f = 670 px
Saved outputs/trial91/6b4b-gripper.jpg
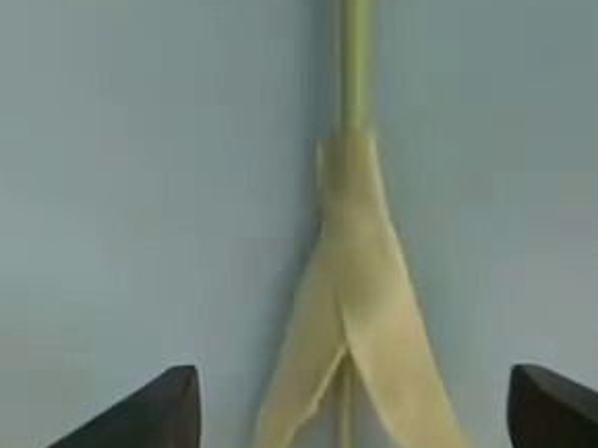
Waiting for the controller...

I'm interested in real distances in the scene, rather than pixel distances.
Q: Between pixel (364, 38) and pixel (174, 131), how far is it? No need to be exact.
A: 46 mm.
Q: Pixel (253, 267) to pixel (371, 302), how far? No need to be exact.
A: 33 mm.
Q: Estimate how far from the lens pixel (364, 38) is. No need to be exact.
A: 131 mm.
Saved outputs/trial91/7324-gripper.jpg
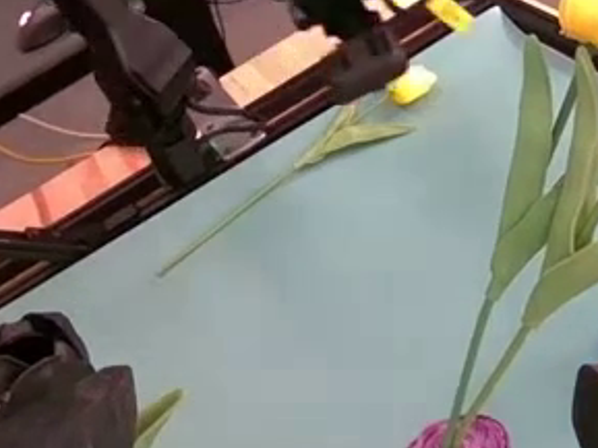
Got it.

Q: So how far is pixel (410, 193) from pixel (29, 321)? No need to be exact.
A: 461 mm.
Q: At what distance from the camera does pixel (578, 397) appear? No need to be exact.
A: 105 mm.
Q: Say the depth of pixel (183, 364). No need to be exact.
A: 543 mm.
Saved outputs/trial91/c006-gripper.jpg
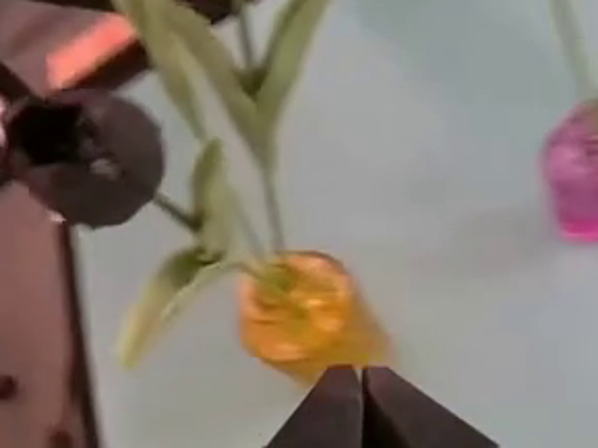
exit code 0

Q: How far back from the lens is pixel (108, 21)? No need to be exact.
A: 815 mm.
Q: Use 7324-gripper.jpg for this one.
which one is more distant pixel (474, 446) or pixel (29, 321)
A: Pixel (474, 446).
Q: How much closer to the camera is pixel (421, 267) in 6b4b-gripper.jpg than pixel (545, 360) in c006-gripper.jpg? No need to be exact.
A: 222 mm.
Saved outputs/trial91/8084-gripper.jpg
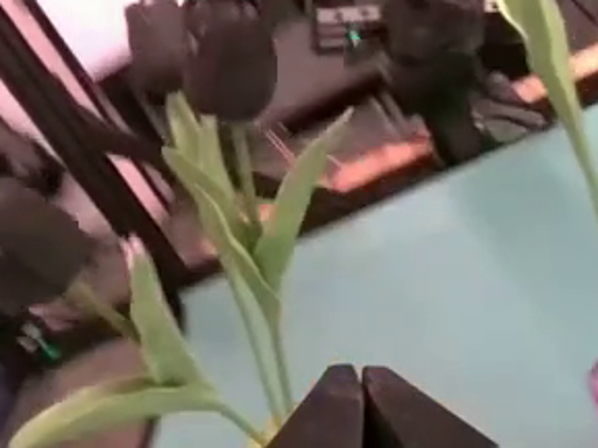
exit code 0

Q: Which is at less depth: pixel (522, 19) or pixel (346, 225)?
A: Pixel (522, 19).
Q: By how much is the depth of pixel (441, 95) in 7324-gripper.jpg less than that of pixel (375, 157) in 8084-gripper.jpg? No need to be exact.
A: 165 mm.
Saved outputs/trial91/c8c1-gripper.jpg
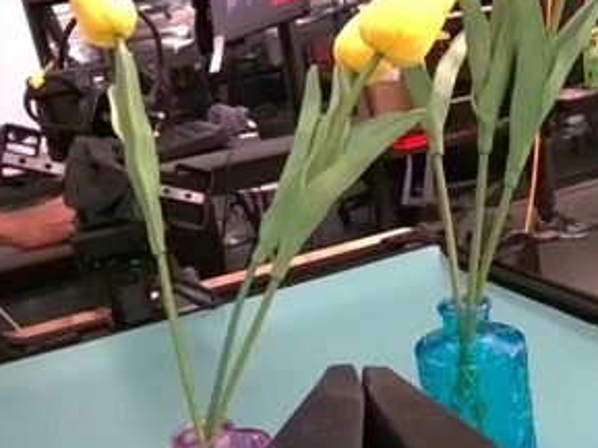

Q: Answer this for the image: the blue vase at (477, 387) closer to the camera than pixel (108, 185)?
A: Yes.
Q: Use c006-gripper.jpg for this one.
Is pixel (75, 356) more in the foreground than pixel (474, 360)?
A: No.
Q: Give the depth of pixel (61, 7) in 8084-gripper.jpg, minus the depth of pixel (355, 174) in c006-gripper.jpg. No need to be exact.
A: 2673 mm.
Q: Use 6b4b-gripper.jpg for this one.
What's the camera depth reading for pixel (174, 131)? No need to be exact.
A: 148 mm.
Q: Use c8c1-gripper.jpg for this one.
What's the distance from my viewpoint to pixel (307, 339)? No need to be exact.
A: 635 mm.
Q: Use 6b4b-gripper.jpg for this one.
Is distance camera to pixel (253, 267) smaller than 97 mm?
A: No.
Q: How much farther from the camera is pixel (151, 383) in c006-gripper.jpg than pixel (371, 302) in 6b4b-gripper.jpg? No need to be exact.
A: 351 mm.
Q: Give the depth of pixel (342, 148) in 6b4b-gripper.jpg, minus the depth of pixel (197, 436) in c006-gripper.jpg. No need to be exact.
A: -316 mm.
